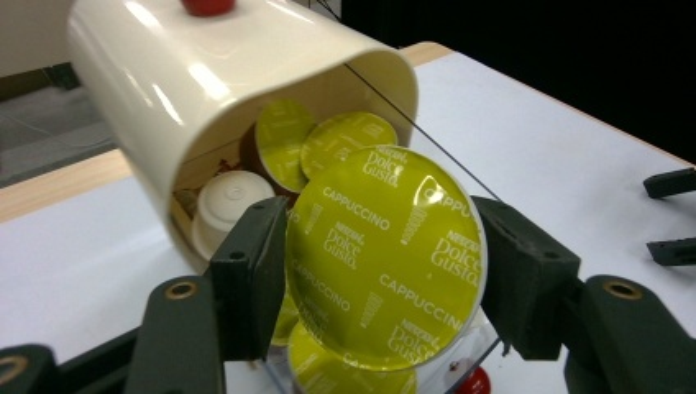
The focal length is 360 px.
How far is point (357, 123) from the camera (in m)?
0.198
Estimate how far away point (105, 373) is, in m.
0.062
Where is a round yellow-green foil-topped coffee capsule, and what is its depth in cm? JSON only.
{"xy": [388, 258], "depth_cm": 8.7}
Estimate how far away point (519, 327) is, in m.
0.076
